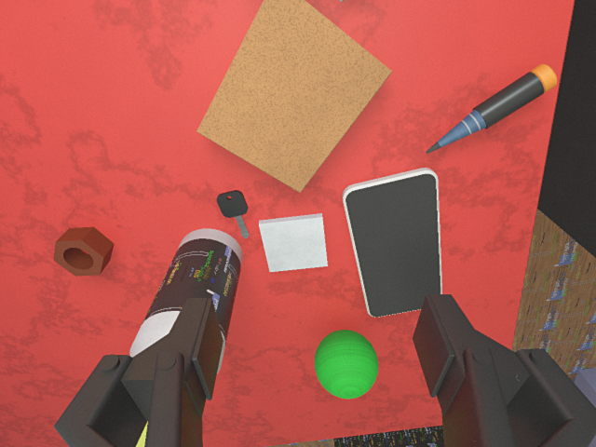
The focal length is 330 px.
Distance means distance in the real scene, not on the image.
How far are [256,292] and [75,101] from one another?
0.220m

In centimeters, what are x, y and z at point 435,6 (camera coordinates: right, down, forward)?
(8.5, -13.4, 20.7)

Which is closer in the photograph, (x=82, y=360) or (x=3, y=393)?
(x=82, y=360)

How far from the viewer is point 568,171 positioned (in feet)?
2.333

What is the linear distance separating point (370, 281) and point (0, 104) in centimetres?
32.5

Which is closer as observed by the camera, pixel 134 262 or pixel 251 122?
pixel 251 122

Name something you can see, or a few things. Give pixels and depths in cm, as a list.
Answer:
- tile [294,242]: 29.9 cm
- box [291,92]: 21.3 cm
- nut [79,257]: 30.4 cm
- key [234,208]: 28.2 cm
- ball [345,364]: 32.0 cm
- phone [396,239]: 29.5 cm

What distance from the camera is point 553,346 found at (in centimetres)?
173.1

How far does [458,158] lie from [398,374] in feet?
0.948

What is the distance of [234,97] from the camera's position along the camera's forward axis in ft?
0.702

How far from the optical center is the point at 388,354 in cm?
39.8

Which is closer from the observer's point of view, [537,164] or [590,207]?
[537,164]

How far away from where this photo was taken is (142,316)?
359 millimetres

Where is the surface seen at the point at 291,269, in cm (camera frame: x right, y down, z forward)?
(-0.7, 4.4, 31.6)

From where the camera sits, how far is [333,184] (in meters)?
0.274

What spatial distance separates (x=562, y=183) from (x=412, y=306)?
0.634 meters

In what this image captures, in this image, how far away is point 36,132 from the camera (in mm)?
248

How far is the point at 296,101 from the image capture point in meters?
0.216
